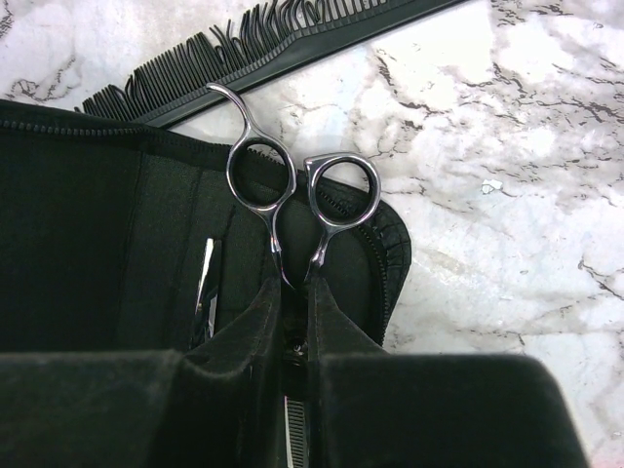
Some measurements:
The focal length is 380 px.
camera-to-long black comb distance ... 12.8 cm
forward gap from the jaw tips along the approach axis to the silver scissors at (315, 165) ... 2.7 cm
